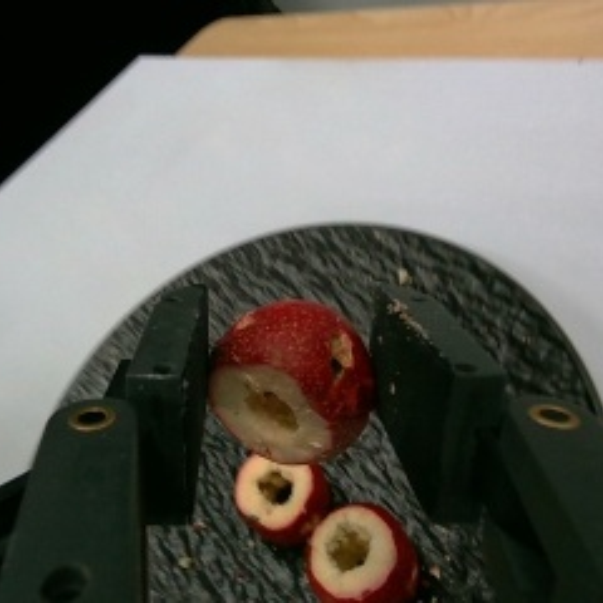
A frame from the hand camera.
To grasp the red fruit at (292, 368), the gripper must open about 2.8 cm.
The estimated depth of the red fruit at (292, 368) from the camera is 8.8 cm.
